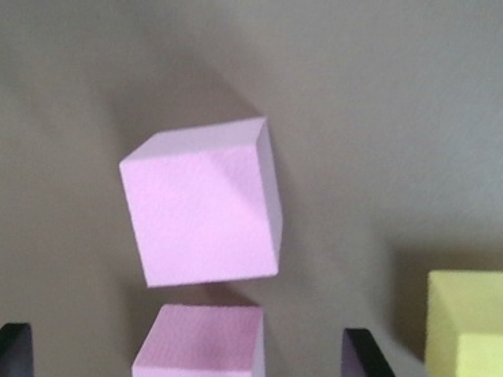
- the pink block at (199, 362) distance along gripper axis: 89 millimetres
